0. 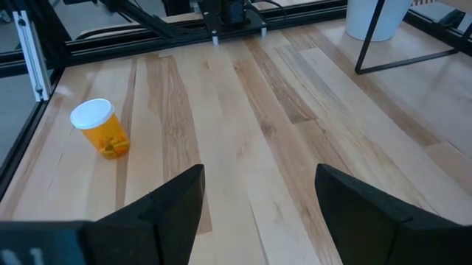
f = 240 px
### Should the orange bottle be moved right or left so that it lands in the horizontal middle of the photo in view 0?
Right.

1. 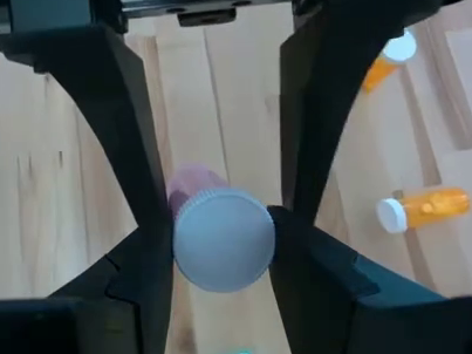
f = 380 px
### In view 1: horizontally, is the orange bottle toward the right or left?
Right.

